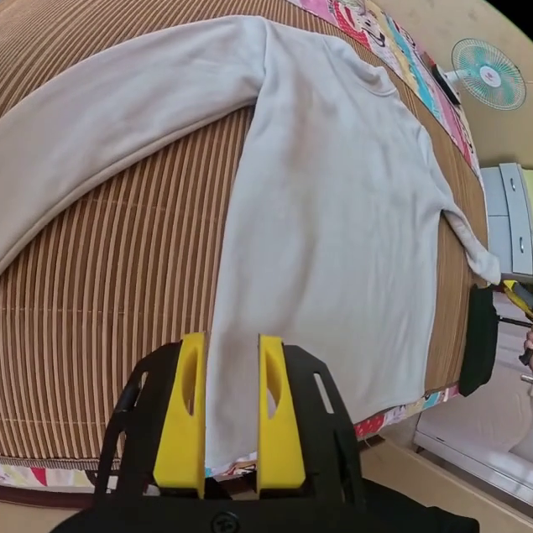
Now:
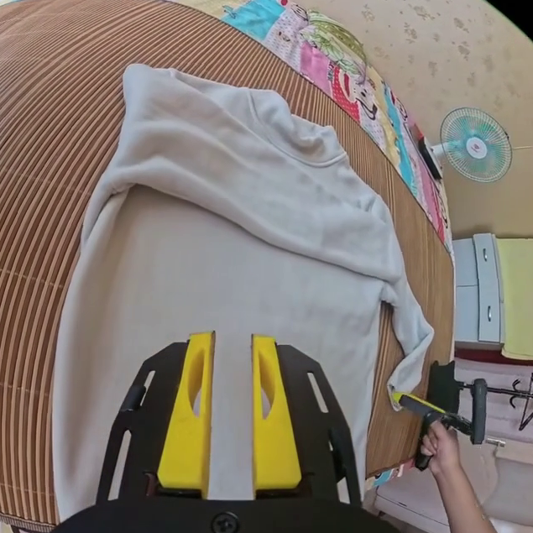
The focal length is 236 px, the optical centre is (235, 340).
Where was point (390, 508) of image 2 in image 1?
[428, 443]
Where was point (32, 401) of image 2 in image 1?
[107, 318]
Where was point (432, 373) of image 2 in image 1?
[472, 299]
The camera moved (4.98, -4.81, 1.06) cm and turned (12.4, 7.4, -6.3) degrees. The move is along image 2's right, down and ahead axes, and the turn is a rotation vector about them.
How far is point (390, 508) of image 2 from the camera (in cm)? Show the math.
Match in image 1: (428, 443)
Lens distortion: too large to triangulate
Depth ≈ 177.6 cm
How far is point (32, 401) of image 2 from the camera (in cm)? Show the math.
Match in image 1: (107, 318)
Lens distortion: too large to triangulate
Depth ≈ 15.9 cm
